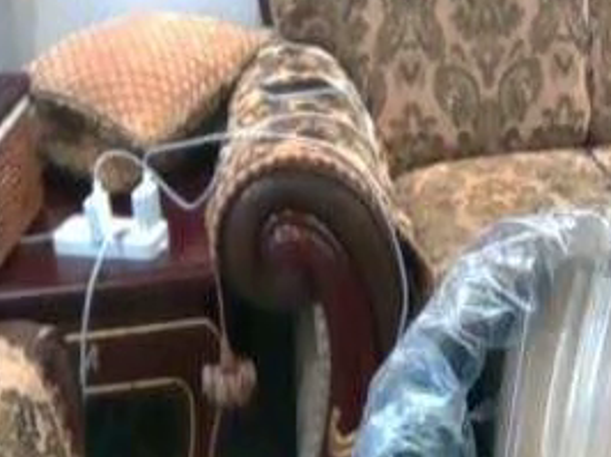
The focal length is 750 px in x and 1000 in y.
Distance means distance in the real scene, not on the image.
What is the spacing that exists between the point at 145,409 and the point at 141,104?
47.0 cm

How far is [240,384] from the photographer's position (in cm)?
134.9

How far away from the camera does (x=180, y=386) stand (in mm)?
1429

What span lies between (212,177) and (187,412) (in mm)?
351

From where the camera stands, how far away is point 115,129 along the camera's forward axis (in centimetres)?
153.5

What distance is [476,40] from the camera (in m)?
1.768

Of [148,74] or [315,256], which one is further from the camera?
[148,74]

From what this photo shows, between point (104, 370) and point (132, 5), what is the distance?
2.939 ft

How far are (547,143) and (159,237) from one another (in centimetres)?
96.1

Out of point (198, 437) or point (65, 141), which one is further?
point (65, 141)

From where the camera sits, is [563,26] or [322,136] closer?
[322,136]

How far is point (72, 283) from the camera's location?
4.509ft

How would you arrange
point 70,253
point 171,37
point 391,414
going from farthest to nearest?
point 171,37 → point 70,253 → point 391,414

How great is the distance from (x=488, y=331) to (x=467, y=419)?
0.026 metres

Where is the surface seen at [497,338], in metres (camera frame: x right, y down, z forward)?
(0.057, 0.024, 0.218)

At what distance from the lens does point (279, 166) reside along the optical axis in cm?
124.6

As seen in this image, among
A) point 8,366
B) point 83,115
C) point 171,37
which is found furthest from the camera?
point 171,37

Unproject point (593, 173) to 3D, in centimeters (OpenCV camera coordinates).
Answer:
(65.2, -9.3, 168.5)

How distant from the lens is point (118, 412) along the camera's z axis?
150.2cm

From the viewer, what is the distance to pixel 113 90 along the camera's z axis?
1.593m

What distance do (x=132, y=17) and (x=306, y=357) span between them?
33.25 inches

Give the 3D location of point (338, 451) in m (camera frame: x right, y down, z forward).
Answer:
(0.061, 0.303, 1.337)

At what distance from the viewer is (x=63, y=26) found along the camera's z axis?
80.15 inches
